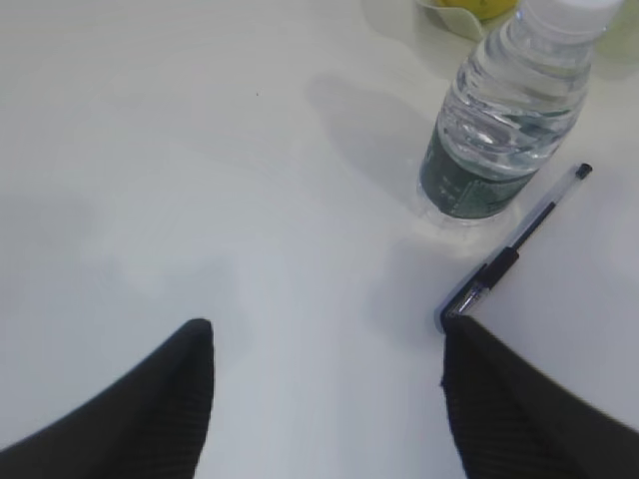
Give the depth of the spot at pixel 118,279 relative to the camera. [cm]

about 31.4 centimetres

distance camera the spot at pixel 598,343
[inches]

about 11.6 inches

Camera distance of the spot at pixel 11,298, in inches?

about 12.2 inches

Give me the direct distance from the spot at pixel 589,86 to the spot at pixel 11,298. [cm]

about 41.7 centimetres

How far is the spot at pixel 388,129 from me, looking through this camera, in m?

about 0.350 metres

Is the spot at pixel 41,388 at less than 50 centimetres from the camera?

yep

